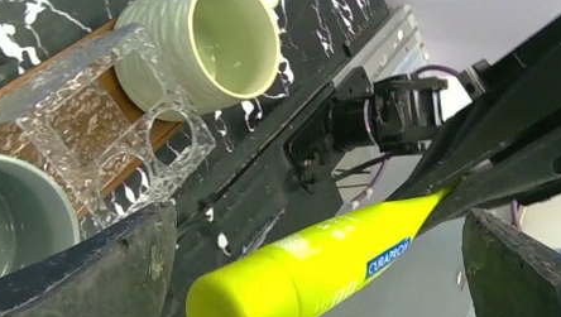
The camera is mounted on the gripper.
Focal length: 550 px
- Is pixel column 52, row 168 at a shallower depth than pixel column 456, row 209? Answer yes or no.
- No.
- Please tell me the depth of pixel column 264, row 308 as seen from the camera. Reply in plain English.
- The z-distance from the camera to pixel column 264, row 308 is 158 millimetres.
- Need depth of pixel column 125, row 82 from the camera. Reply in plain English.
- Relative to the camera, pixel column 125, row 82 sits at a depth of 412 millimetres.
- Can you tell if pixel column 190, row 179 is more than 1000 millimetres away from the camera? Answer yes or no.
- No.
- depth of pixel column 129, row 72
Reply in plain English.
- The range from the camera to pixel column 129, row 72 is 402 millimetres.
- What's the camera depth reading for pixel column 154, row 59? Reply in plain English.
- The depth at pixel column 154, row 59 is 349 millimetres.
